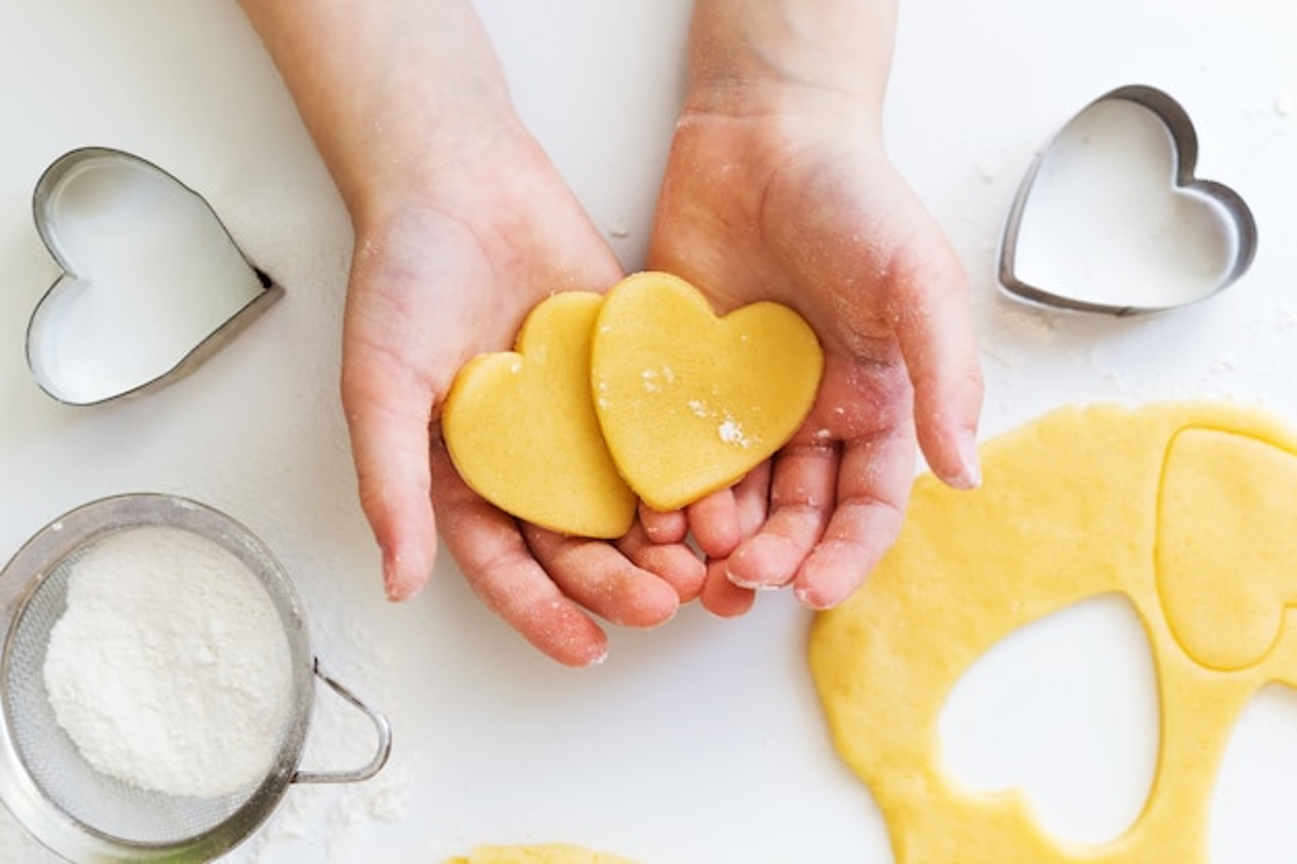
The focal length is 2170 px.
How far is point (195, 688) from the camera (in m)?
0.577
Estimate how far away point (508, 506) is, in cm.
56.5
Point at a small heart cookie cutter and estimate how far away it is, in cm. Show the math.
Position in the image: (1179, 185)
Opposite edges: (999, 266), (1215, 181)
Apparent size = √((1215 − 999)² + (266 − 181)²) = 232 px
Physical size ≈ 6.5 cm
Distance = focal length × physical size / apparent size = 2170 × 6.5 / 232 = 60.8 cm
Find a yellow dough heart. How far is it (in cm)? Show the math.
Position in the image: (539, 427)
Opposite edges: (527, 318), (560, 531)
Apparent size = √((560 − 527)² + (531 − 318)²) = 216 px
Physical size ≈ 5.6 cm
Distance = focal length × physical size / apparent size = 2170 × 5.6 / 216 = 56.3 cm
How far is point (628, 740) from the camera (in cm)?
60.2
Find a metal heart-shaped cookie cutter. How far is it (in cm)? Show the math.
Position in the image: (133, 278)
Opposite edges: (123, 152), (139, 392)
Apparent size = √((139 − 123)² + (392 − 152)²) = 241 px
Physical size ≈ 6.7 cm
Distance = focal length × physical size / apparent size = 2170 × 6.7 / 241 = 60.3 cm
